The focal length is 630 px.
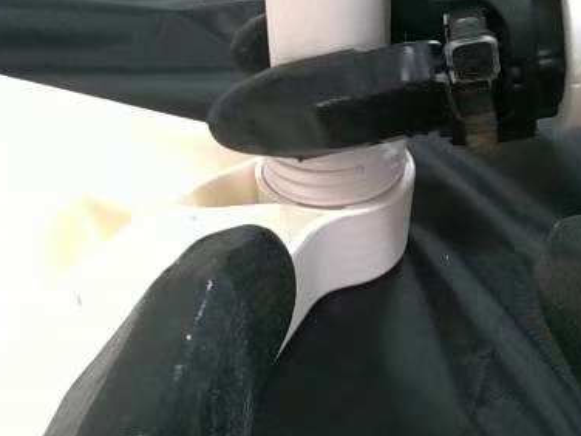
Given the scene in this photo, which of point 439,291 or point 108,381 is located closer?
point 108,381

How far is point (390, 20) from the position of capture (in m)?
0.188

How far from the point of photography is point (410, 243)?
23.8 centimetres

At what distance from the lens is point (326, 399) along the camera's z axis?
7.28 inches

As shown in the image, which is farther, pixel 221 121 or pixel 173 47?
pixel 173 47

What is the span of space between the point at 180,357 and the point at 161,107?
265 millimetres

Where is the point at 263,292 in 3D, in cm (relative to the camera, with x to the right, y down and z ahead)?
(-0.4, 1.0, 8.8)

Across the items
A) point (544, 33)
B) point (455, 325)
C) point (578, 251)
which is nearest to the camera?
point (578, 251)

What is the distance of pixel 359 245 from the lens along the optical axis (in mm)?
211

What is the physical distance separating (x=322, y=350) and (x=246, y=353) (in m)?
0.123

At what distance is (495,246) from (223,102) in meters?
0.115

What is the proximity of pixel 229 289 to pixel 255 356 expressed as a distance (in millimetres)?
15

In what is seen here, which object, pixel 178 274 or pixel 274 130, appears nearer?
pixel 178 274

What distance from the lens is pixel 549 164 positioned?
0.874 ft

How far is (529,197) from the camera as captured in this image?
254 mm

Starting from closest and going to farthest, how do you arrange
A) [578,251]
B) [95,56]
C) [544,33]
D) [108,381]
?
[108,381] < [578,251] < [544,33] < [95,56]

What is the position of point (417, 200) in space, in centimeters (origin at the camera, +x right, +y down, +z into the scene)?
(5.3, -0.7, 25.9)

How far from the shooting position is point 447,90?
0.539 ft

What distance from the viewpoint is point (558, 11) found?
0.154 m

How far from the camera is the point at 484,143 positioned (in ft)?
0.597

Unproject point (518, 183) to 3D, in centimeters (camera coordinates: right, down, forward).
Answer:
(9.7, -1.5, 26.1)

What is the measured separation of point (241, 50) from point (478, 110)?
0.100 m

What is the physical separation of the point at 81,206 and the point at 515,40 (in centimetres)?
15.9
